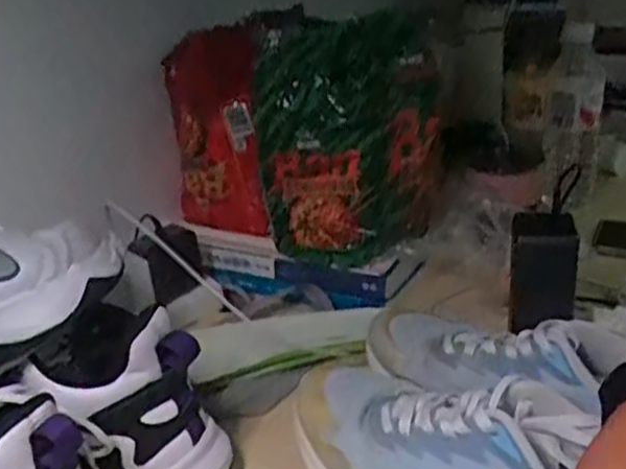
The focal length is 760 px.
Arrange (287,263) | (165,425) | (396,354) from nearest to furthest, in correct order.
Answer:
(165,425) → (396,354) → (287,263)

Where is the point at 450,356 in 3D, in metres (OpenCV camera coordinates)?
(0.104, 0.092, 0.563)

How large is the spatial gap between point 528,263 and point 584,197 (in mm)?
480

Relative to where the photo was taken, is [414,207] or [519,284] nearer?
[519,284]

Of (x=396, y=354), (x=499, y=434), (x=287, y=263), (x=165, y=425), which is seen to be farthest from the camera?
(x=287, y=263)

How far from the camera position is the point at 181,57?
2.530ft

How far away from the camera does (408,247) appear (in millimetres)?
770

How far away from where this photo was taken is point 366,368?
631 mm

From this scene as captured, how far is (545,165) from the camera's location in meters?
0.960

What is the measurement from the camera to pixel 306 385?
1.806 ft

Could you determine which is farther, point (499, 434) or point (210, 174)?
point (210, 174)

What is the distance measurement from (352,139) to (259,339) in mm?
214

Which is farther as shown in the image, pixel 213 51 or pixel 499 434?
pixel 213 51

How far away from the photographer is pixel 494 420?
435 millimetres

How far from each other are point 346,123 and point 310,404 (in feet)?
1.002

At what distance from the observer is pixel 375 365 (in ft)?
2.004

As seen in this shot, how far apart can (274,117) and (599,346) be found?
38.6 cm

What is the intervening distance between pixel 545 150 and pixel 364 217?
13.28 inches

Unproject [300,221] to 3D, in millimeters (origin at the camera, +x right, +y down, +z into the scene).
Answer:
(-12, -13, 755)

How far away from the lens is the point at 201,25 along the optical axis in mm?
745

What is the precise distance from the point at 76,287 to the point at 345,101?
1.121 ft

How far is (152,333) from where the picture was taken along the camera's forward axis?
18.97 inches

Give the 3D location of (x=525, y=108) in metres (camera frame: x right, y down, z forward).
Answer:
(0.328, -0.195, 1.164)
